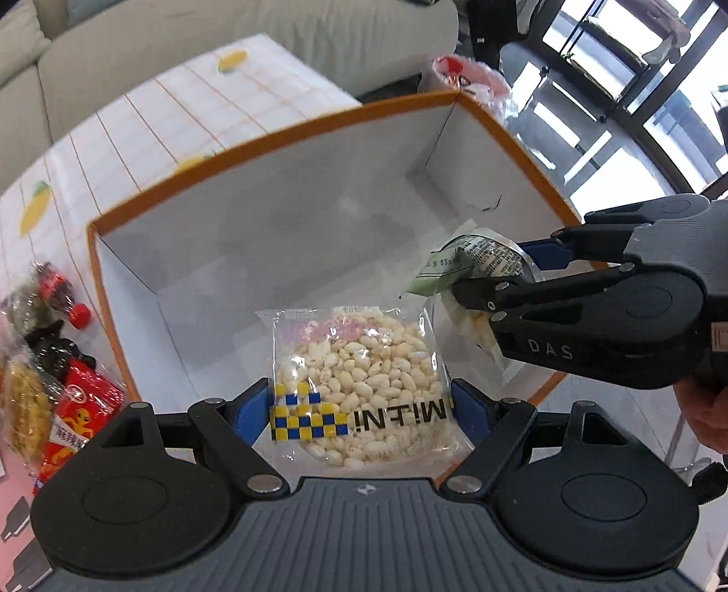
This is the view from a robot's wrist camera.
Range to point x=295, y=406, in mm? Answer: Looking through the camera, point x=295, y=406 is about 126 millimetres away.
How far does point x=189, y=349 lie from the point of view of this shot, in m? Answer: In this image, the depth of point x=189, y=349 is roughly 0.238 metres.
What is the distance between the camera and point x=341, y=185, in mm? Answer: The estimated depth of point x=341, y=185 from the camera is 272 millimetres.
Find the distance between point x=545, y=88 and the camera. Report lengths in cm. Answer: From the viewpoint of this photo, point x=545, y=88 is 145.5 centimetres away.
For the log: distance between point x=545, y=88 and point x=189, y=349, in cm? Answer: The distance from point x=545, y=88 to point x=189, y=349 is 211.7 centimetres.
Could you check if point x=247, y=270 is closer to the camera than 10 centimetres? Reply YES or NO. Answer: NO.
